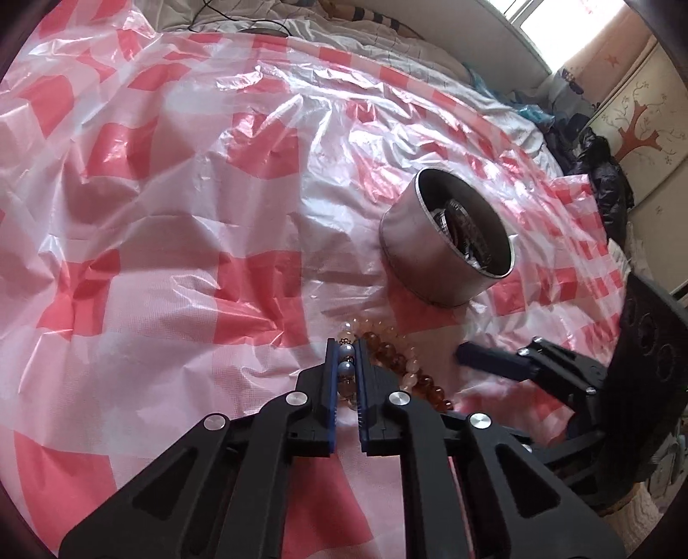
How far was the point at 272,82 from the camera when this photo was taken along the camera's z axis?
0.21m

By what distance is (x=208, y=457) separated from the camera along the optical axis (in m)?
0.05

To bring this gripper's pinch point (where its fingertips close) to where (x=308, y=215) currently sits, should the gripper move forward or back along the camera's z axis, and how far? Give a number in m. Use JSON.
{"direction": "forward", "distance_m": 0.031}

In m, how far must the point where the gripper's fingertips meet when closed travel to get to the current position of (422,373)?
0.06

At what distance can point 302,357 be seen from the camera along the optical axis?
0.12 metres

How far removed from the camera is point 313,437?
64 mm

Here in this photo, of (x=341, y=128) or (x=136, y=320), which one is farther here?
(x=341, y=128)

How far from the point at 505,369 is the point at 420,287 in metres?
0.08

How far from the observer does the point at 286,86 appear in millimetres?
221

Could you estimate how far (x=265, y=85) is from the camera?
19.8cm

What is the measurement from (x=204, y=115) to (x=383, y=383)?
195 mm

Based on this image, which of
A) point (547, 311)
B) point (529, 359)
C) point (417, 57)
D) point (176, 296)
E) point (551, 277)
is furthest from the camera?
point (417, 57)

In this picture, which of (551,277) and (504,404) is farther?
(551,277)

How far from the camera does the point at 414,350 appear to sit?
0.15m

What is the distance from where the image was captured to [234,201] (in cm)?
14.3

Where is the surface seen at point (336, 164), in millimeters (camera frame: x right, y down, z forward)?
(-4, -88, 189)

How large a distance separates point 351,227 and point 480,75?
125.3 centimetres

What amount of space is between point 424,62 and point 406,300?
2.716 ft

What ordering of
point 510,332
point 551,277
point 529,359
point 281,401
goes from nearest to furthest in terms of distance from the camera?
point 281,401 < point 529,359 < point 510,332 < point 551,277

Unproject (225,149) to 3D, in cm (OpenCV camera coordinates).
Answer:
(-7.1, -7.9, 13.7)

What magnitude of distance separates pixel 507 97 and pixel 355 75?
45.37 inches

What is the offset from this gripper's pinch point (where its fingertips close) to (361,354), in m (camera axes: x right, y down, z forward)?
(0.008, -0.004, -0.023)

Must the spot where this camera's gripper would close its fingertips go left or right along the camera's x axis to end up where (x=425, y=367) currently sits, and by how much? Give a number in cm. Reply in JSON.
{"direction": "right", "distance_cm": 5.2}

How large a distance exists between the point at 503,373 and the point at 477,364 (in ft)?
0.07

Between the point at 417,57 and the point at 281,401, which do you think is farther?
the point at 417,57

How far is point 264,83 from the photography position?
0.20 meters

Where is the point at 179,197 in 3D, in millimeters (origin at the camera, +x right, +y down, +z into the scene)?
(-87, -44, 117)
